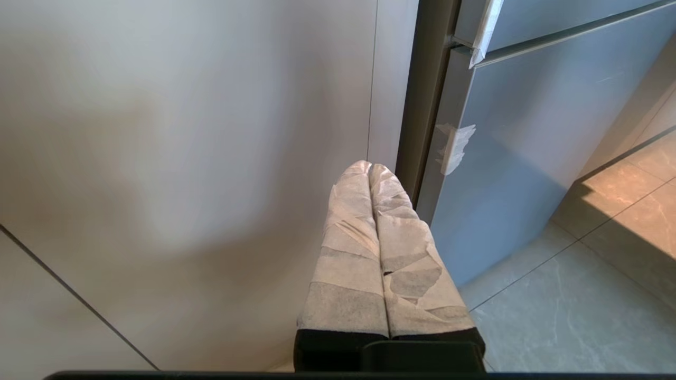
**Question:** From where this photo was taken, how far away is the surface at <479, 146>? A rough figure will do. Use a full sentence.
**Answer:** From where the picture was taken, the surface at <479, 146> is about 0.59 m away.

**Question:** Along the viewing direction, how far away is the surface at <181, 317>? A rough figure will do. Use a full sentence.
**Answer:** The distance between the lens and the surface at <181, 317> is 0.59 m.

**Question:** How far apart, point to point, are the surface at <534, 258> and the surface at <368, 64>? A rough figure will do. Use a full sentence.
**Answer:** The surface at <534, 258> and the surface at <368, 64> are 0.99 m apart.

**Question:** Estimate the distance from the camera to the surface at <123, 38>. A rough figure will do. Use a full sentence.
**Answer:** Relative to the camera, the surface at <123, 38> sits at a depth of 0.31 m.

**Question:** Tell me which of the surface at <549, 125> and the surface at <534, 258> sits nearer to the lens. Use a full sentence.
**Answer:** In the depth comparison of the surface at <549, 125> and the surface at <534, 258>, the closer one is the surface at <549, 125>.

